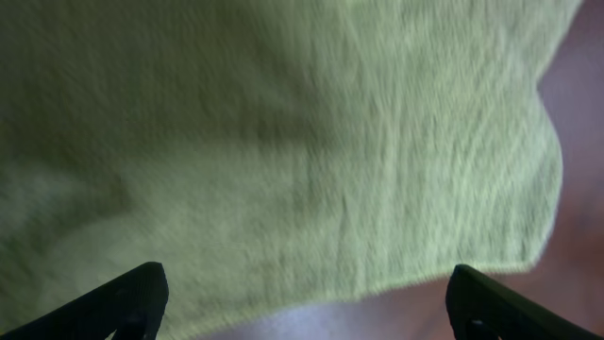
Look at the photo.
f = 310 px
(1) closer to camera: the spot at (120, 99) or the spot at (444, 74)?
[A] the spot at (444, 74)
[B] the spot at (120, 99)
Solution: B
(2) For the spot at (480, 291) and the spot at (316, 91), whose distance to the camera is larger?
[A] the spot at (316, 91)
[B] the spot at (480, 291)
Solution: A
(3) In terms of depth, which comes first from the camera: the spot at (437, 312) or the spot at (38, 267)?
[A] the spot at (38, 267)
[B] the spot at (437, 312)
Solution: A
